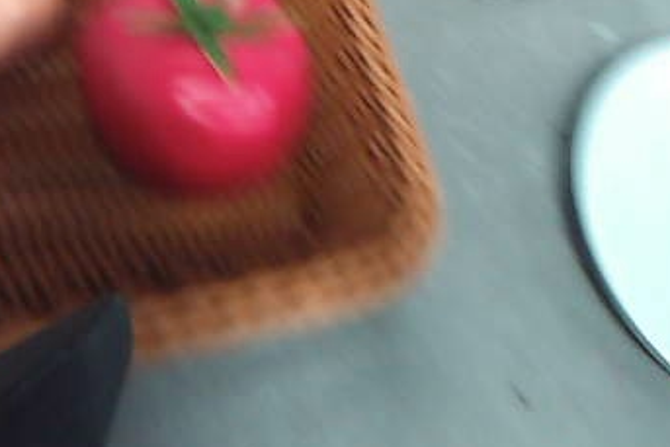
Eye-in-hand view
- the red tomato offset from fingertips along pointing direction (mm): 157
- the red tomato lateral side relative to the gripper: left
